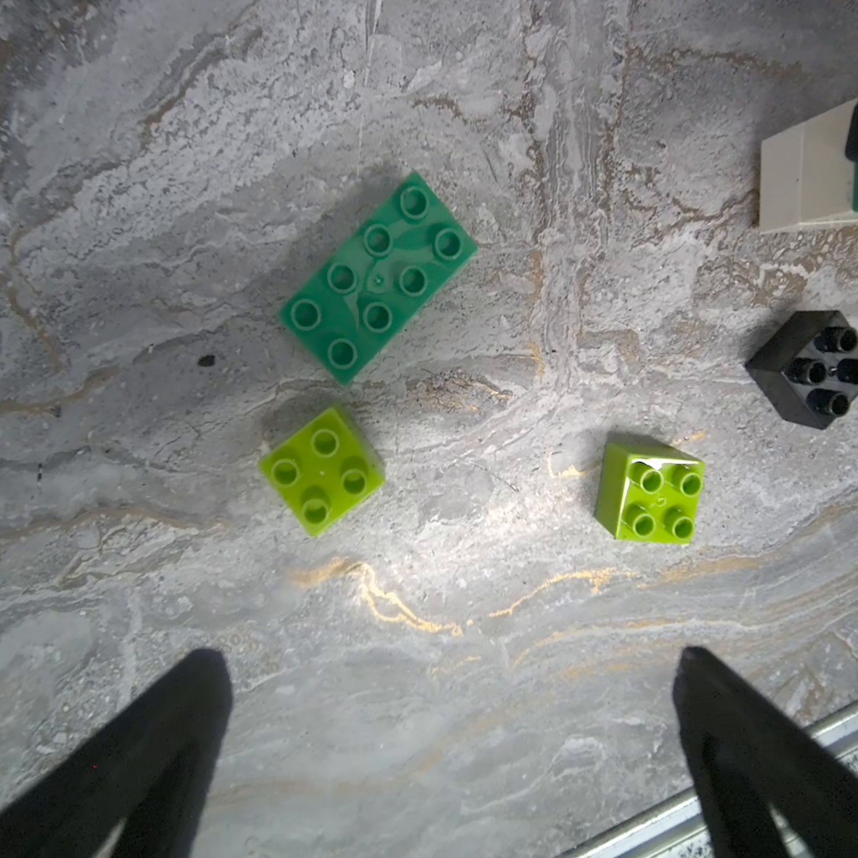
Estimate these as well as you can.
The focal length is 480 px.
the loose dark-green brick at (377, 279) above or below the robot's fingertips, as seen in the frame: above
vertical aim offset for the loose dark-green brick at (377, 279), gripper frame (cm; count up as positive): +5.3
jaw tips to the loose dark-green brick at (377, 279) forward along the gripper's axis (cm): 9.2
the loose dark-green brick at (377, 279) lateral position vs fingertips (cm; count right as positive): -2.4
